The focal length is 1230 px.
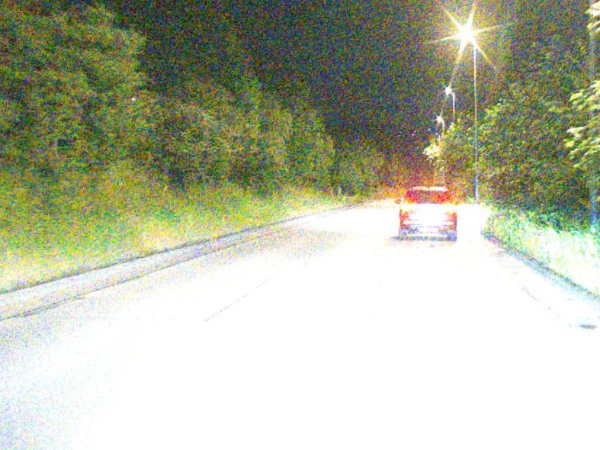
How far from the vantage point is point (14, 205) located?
852 inches

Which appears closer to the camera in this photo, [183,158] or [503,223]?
[503,223]

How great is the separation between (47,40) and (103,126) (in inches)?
80.3

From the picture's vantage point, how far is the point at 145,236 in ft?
85.8

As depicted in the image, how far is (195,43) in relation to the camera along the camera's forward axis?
4613 cm

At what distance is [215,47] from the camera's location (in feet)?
150

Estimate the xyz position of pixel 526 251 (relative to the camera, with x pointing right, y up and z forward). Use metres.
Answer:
(4.99, -0.56, 26.84)

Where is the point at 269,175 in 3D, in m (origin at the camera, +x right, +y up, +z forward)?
(-1.27, 2.06, 53.17)

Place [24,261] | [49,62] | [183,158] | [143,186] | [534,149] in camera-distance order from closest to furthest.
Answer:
[24,261]
[49,62]
[534,149]
[143,186]
[183,158]

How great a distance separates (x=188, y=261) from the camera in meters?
25.5

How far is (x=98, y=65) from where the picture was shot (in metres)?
24.9

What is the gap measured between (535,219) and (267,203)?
2222 cm

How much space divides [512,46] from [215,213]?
4331 centimetres

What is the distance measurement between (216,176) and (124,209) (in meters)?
16.8

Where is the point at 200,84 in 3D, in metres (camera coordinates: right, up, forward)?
(-3.35, 4.54, 42.19)

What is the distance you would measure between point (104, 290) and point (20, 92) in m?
6.43

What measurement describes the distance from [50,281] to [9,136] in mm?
6314

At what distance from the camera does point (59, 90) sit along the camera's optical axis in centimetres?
2372

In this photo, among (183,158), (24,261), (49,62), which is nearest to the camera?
(24,261)

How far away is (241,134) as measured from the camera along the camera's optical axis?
1644 inches

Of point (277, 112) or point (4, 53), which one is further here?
point (277, 112)

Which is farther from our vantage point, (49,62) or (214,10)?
(214,10)

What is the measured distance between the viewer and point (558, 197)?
2826 cm
